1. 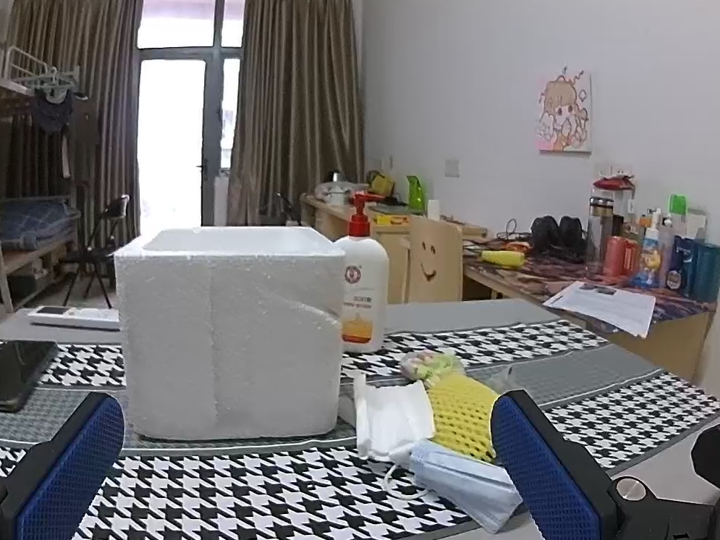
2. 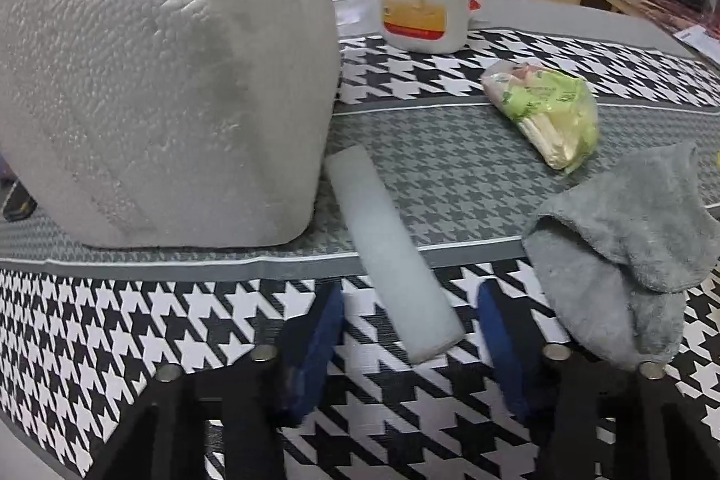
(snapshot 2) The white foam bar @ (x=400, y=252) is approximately 2.2 cm in width.
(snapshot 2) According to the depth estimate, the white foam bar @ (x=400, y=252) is 13.4 cm from the camera.
